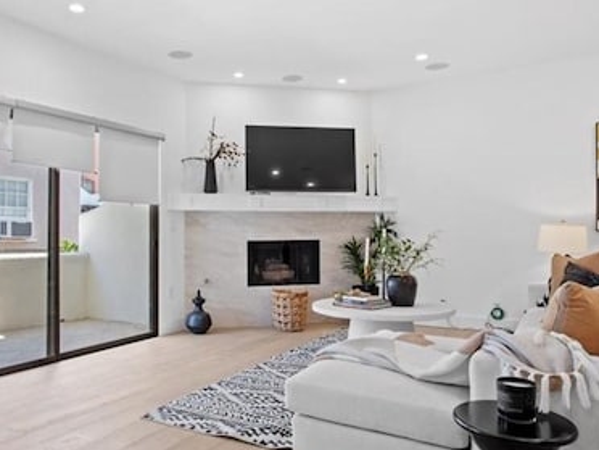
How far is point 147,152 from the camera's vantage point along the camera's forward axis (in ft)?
17.9

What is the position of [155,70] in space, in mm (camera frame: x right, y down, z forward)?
(-1487, -1595, 5534)

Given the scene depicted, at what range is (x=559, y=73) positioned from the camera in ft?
19.0

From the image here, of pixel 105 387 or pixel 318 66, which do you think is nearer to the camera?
pixel 105 387

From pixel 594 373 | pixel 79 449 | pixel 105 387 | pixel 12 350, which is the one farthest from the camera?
pixel 12 350

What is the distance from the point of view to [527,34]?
4.92 m

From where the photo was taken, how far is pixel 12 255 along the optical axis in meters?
4.55

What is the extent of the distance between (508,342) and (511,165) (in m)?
4.26

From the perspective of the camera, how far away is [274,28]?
4.52 metres

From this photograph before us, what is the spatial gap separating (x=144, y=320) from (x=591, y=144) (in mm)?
4731

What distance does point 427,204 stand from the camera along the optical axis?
6533mm

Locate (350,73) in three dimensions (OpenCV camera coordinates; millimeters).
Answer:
(536, -1637, 5990)

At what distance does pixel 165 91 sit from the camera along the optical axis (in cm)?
573

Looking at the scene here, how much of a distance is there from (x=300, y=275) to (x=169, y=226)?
1671mm

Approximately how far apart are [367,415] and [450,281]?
13.5ft

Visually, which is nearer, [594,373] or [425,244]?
[594,373]

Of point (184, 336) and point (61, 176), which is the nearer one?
point (61, 176)

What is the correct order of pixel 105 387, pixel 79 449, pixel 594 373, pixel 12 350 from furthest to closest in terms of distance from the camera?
pixel 12 350
pixel 105 387
pixel 79 449
pixel 594 373

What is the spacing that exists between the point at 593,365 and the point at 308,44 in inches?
147

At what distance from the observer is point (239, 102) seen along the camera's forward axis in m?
6.24

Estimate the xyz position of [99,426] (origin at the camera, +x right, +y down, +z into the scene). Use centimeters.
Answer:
(-110, 110, 302)

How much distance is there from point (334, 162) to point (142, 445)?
4.32 meters

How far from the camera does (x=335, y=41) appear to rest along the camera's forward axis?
16.2 feet
